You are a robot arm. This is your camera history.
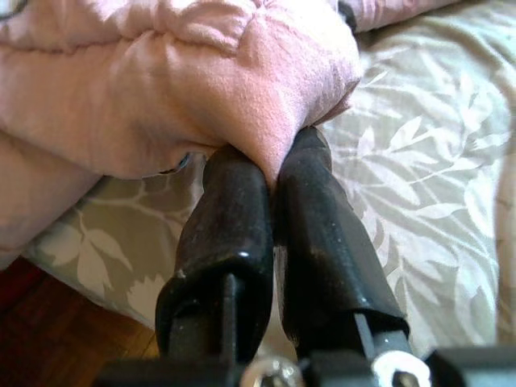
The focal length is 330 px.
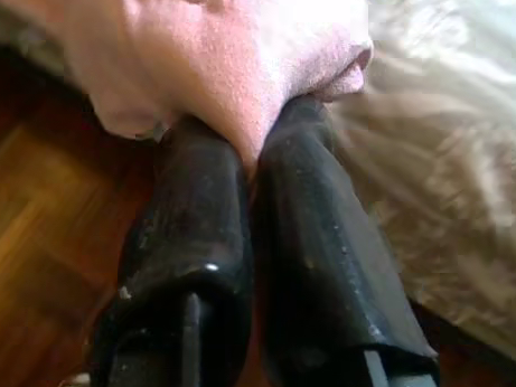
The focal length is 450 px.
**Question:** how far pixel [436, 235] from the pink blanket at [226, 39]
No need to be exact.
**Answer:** 0.39 m

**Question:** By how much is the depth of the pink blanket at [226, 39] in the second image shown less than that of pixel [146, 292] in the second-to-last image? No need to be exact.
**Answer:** 0.15 m

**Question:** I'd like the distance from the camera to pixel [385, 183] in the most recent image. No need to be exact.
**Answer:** 0.39 m

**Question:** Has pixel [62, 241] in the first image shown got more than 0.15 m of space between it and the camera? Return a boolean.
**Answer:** true

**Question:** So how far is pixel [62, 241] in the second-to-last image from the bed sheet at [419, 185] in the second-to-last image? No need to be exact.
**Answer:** 0.26 m

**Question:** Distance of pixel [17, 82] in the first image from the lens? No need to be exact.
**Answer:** 0.20 m

